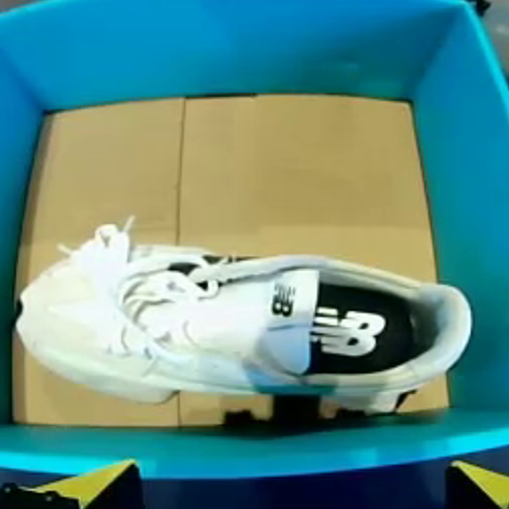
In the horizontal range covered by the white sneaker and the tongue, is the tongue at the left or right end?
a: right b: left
a
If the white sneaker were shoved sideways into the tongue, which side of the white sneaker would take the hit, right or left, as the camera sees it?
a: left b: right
b
